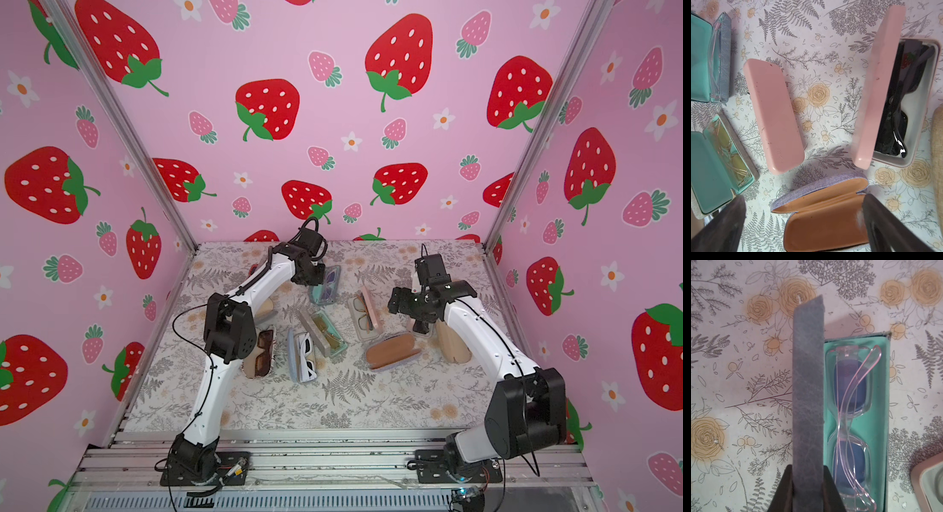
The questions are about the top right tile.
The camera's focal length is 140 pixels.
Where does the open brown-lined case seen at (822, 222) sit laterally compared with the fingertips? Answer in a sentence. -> The left/right displacement of the open brown-lined case seen at (822, 222) relative to the tool tip is 2.9 centimeters right.
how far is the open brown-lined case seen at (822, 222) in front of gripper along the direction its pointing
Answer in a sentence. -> Projected onto the approach axis, the distance from the fingertips to the open brown-lined case seen at (822, 222) comes to 7.5 centimeters.
